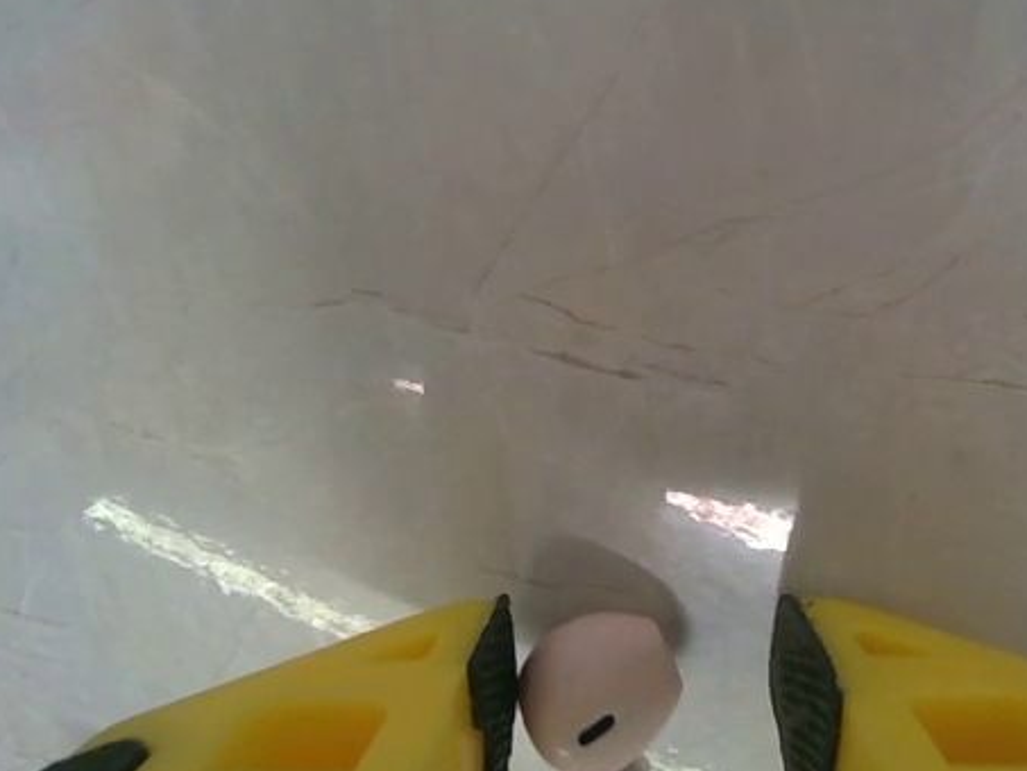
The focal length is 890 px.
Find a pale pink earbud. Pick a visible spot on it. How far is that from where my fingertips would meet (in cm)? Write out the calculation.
Where the fingertips would meet: at (645, 645), depth ≈ 9.3 cm
Pale pink earbud: at (592, 692), depth ≈ 8.6 cm
Forward = object depth - fingertip depth = 8.6 - 9.3 = -0.7 cm
Right of the fingertips ≈ -0.5 cm
Down from the fingertips ≈ 0.2 cm
Total distance = sqrt(forward^2 + right^2 + down^2) = sqrt((-0.7)^2 + (-0.5)^2 + 0.2^2) = 0.9 cm
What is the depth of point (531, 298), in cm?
8.2
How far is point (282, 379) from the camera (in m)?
0.089
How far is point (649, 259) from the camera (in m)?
0.078
